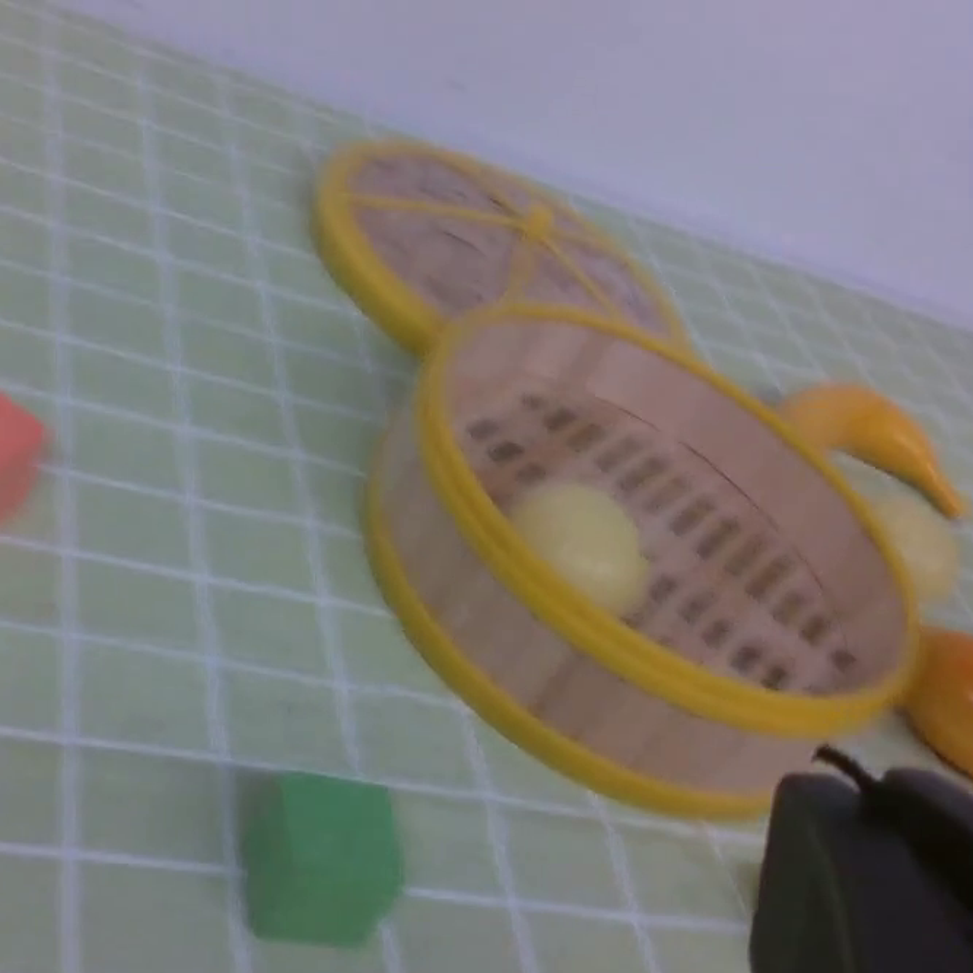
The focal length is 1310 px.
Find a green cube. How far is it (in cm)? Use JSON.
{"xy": [321, 855], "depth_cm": 36.5}
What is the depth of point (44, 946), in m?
0.349
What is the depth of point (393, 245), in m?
0.664
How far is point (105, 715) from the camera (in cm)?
41.0
